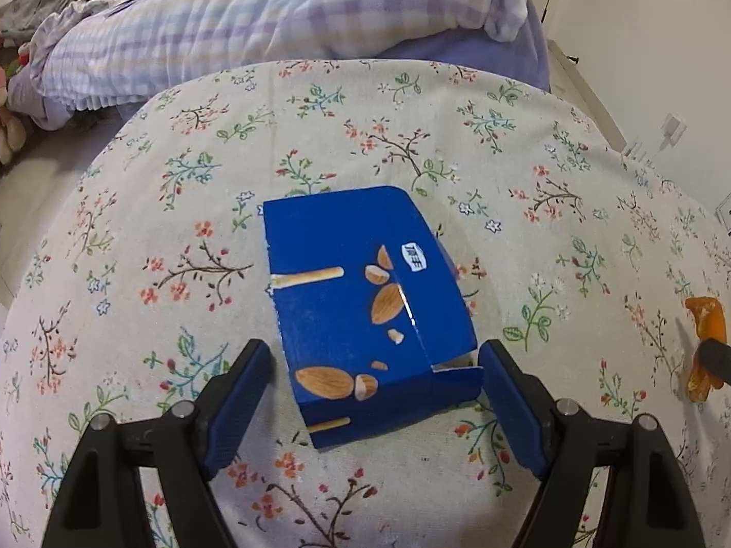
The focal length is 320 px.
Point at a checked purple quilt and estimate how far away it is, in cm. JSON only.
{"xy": [264, 17], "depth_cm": 26.2}
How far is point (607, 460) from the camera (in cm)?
5.5
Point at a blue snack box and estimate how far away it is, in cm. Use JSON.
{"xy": [366, 309], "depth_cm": 11.1}
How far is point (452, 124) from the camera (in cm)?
20.6
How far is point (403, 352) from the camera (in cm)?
10.4
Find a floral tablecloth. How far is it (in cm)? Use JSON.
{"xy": [541, 186], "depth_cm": 18.5}
